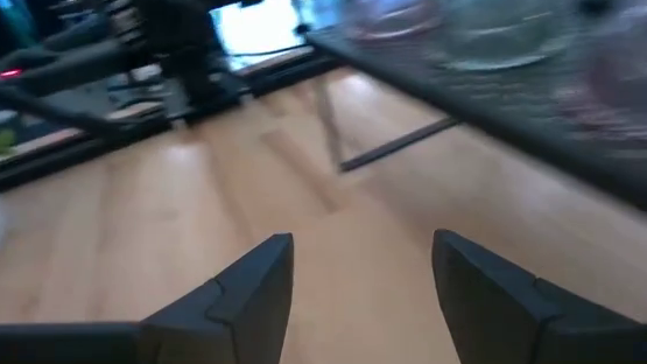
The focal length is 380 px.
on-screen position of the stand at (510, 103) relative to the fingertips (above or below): above
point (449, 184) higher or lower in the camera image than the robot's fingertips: higher
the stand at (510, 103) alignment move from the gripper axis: right by 0.067 meters / up by 0.030 meters
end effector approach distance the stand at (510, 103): 0.069 meters
